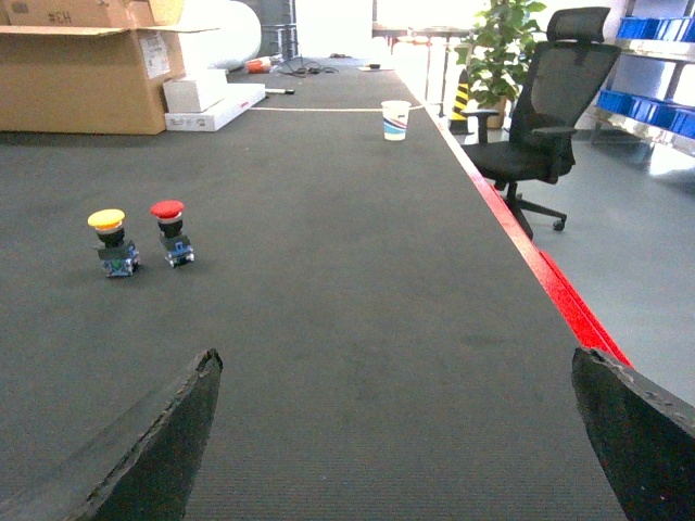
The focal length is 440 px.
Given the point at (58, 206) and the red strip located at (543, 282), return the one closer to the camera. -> That would be the red strip located at (543, 282).
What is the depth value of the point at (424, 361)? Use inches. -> I'd estimate 16.5 in.
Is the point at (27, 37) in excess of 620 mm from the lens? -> yes
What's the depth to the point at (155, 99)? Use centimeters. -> Its depth is about 112.9 cm.
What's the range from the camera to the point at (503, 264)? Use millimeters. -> Depth: 587 mm.
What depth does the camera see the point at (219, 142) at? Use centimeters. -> Estimated at 109.6 cm.
